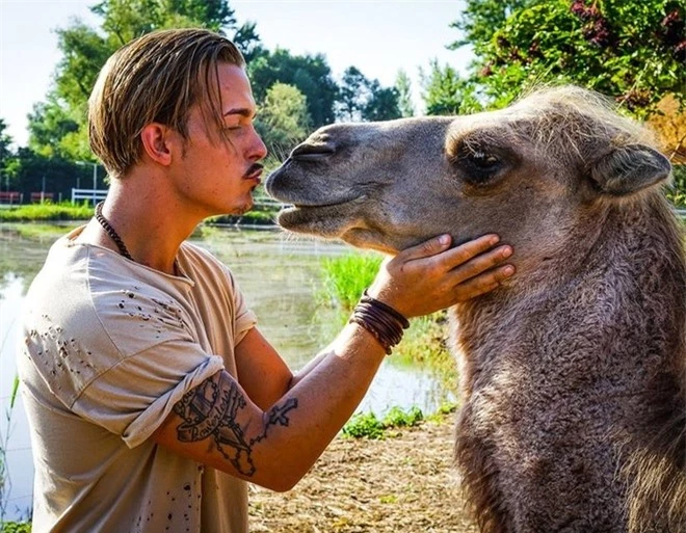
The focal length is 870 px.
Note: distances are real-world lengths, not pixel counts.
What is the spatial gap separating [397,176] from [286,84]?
126 feet

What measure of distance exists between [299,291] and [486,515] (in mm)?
15431

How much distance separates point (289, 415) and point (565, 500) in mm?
857

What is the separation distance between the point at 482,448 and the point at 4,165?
1062 inches

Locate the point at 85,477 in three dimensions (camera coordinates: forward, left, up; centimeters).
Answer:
(259, 77, -63)

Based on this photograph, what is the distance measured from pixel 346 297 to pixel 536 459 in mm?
11536

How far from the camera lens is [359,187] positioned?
3.09 m

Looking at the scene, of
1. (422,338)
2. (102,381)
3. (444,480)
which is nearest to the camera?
(102,381)

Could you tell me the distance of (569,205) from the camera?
296 cm

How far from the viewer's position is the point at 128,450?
102 inches

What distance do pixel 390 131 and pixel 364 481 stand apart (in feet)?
10.9

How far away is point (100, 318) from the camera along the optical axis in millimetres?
2400

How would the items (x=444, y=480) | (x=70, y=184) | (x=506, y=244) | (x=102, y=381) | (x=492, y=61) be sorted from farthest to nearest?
(x=70, y=184), (x=492, y=61), (x=444, y=480), (x=506, y=244), (x=102, y=381)

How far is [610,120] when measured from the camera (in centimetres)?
311

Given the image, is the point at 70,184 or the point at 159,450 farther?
the point at 70,184

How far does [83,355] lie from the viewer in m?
2.40

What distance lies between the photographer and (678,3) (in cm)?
607

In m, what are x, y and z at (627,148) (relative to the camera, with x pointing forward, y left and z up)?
(2.87, -0.94, 0.39)

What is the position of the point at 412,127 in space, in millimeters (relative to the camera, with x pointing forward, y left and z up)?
(3256, -259, 521)

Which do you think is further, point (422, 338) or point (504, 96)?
point (422, 338)

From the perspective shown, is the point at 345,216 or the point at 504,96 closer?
the point at 345,216

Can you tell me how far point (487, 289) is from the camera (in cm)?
288

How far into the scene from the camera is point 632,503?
2.52m
